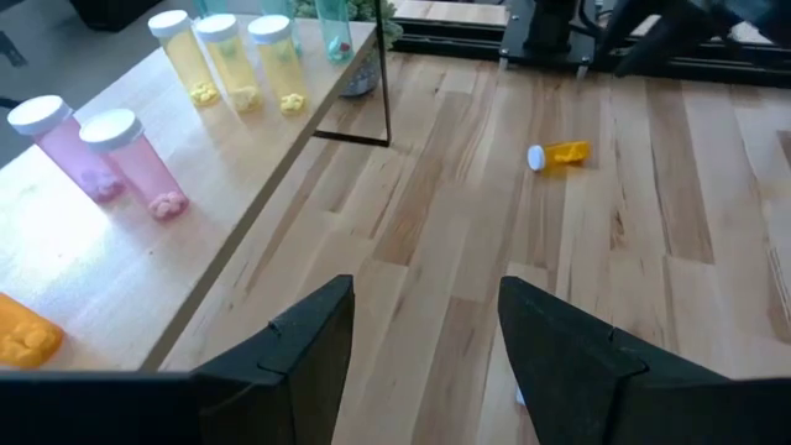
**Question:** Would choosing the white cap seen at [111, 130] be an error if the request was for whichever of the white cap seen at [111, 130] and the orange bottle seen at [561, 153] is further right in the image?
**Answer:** Yes

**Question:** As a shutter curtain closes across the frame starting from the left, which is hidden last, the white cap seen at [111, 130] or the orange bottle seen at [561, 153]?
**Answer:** The orange bottle

